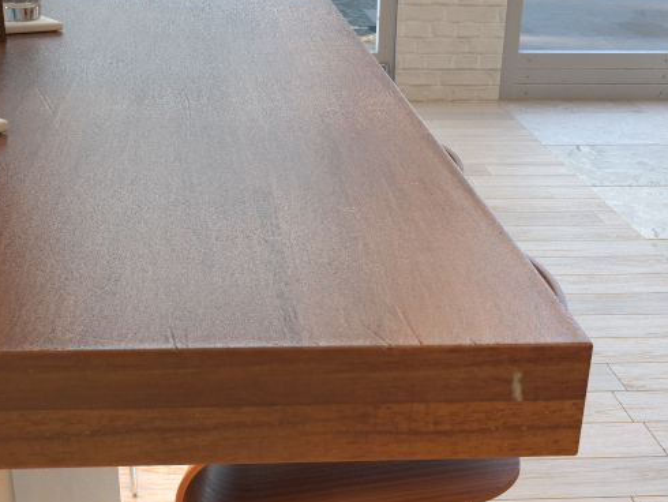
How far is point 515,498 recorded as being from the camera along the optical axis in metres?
2.39

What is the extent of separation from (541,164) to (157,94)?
3.92 metres

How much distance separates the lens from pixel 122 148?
113 centimetres

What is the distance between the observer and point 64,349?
2.19 ft

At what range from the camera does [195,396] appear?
678 millimetres

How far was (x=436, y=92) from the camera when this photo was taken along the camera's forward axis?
250 inches

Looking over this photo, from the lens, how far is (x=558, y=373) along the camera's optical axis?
694 millimetres

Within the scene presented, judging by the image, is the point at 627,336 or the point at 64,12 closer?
the point at 64,12

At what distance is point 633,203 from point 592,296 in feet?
3.60

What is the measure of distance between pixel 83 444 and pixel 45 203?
1.03ft

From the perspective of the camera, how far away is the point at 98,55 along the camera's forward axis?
1618 mm

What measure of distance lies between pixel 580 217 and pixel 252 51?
2.90 m

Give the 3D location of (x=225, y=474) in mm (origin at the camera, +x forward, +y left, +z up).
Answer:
(1227, 113, -229)

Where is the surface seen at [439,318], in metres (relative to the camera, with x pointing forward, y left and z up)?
(0.73, -0.06, -0.04)

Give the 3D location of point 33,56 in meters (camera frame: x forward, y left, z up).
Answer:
(1.60, 0.38, 0.24)

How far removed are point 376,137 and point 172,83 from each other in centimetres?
34

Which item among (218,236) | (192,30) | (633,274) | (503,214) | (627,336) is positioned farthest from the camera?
(503,214)

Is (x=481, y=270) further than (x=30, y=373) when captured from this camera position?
Yes

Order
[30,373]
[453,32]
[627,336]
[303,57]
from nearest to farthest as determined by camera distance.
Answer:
[30,373], [303,57], [627,336], [453,32]

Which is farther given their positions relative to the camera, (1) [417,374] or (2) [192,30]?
(2) [192,30]

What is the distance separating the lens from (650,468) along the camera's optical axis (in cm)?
253

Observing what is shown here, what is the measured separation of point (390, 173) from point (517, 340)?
39cm

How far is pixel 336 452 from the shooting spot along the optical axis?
0.70 meters
